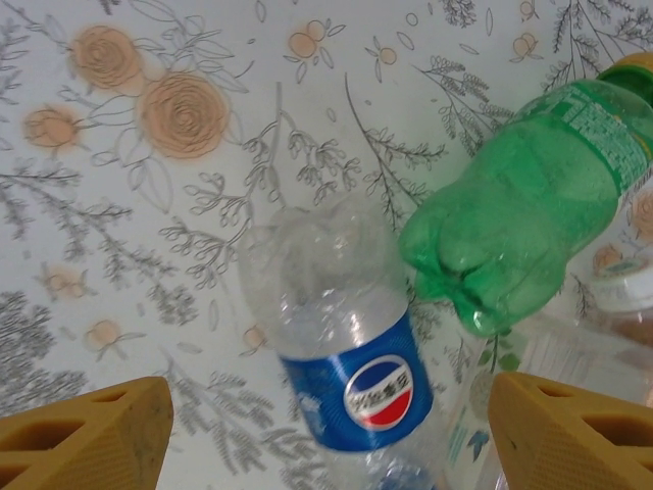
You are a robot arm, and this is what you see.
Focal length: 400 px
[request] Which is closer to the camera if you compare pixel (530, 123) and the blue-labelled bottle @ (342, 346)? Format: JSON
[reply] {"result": "blue-labelled bottle @ (342, 346)"}
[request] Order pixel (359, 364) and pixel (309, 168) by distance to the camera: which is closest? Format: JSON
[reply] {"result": "pixel (359, 364)"}
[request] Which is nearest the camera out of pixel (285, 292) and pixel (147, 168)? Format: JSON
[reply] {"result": "pixel (285, 292)"}
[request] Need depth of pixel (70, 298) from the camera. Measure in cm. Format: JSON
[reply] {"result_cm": 17.8}
